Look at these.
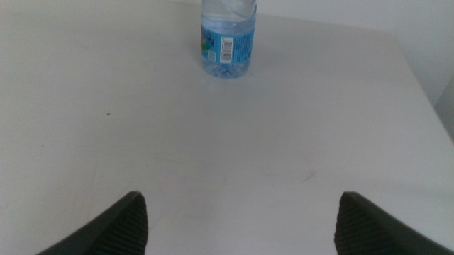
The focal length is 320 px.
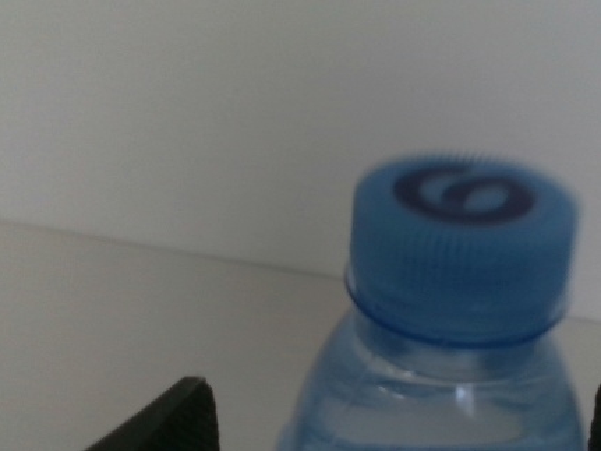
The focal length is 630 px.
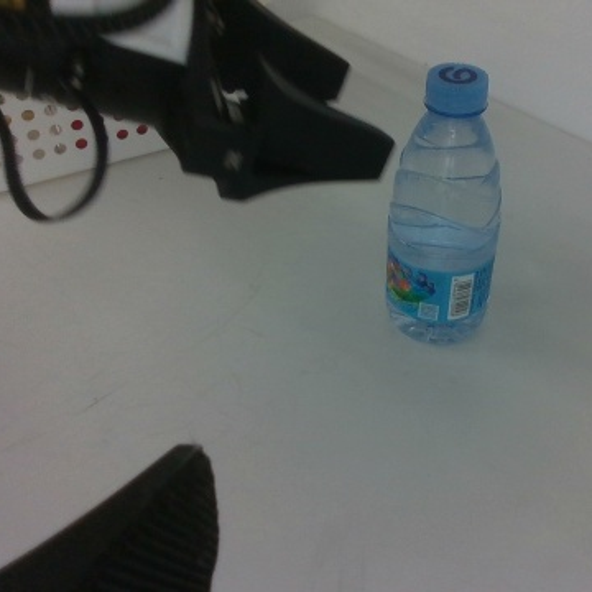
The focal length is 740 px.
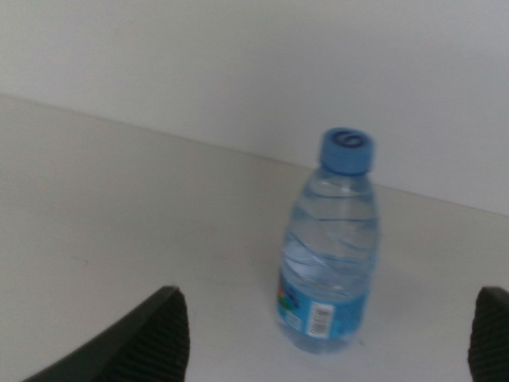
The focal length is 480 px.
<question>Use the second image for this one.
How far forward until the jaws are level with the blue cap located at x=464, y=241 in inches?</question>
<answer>7.6 inches</answer>
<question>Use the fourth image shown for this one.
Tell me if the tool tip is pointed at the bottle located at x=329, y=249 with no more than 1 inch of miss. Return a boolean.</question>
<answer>false</answer>
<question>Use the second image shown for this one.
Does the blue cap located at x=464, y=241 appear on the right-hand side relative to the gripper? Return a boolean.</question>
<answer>true</answer>
